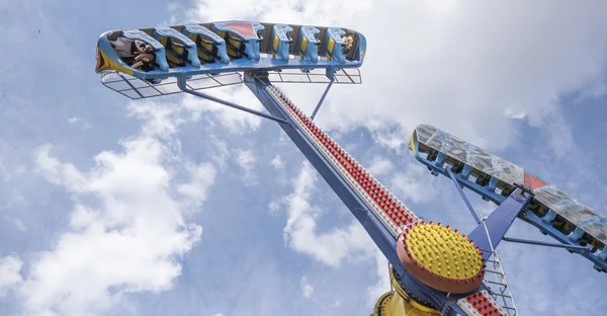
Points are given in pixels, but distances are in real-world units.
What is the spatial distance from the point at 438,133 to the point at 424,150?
5.79 ft

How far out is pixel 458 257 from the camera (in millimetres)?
16750

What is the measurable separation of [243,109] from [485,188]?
14206 millimetres

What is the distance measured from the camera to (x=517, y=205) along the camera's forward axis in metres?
27.5

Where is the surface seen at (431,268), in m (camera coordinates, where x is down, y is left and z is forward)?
(3.29, -3.81, 16.39)

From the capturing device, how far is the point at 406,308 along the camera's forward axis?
18828mm

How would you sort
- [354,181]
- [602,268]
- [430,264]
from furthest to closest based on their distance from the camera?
1. [602,268]
2. [354,181]
3. [430,264]

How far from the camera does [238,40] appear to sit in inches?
1152

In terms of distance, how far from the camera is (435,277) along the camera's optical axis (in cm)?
1630

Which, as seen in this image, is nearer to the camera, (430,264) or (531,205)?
(430,264)

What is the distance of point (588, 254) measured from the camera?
89.3 feet

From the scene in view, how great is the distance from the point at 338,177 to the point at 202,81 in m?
8.76

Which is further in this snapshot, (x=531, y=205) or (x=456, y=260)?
(x=531, y=205)

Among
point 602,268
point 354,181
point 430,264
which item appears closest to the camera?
point 430,264

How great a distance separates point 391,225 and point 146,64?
43.1 feet

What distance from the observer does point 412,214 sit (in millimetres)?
20234

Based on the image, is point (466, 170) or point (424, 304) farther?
point (466, 170)

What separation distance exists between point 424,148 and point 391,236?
523 inches

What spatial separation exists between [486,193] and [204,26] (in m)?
17.7

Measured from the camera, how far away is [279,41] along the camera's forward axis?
30656mm

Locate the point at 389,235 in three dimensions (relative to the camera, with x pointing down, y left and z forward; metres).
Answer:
(2.72, -3.04, 19.38)

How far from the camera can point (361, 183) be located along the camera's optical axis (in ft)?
71.7

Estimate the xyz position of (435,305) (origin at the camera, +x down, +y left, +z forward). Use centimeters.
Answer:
(458, -411, 1714)
